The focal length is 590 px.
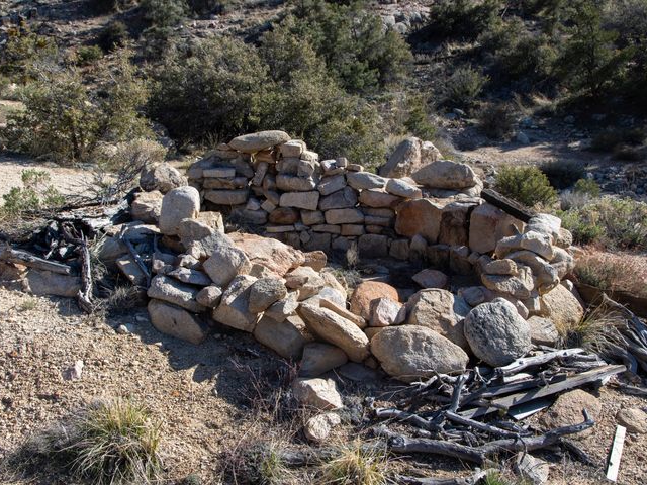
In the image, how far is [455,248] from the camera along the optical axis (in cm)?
672

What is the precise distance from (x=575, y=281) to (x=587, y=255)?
25.9 inches

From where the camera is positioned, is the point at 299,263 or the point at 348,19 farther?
the point at 348,19

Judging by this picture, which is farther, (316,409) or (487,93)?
(487,93)

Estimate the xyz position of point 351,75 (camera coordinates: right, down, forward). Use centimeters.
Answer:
(91, -547, 1915)

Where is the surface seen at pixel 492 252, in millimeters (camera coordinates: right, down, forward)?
(1852, 105, 6425)

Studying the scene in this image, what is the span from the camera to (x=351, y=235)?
747 centimetres

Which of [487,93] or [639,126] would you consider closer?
[639,126]

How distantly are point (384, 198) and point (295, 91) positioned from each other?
5.35 meters

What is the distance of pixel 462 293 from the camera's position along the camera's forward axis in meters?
5.44

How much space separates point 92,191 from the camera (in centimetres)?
792

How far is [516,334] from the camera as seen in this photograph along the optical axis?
4.63 metres

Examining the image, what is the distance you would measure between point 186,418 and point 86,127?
817 centimetres

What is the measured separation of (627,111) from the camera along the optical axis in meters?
18.4

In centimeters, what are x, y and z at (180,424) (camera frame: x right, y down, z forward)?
(-101, 128, 411)

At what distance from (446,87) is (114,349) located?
18117 millimetres

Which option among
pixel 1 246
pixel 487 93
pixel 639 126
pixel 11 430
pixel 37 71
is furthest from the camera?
pixel 487 93

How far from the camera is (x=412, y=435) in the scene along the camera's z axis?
4117 mm

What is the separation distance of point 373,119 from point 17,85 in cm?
1207

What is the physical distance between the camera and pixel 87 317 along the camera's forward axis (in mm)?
4906

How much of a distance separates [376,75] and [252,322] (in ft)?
56.1

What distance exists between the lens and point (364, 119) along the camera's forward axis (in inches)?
494

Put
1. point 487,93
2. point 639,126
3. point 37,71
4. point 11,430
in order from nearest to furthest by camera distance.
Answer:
point 11,430
point 37,71
point 639,126
point 487,93
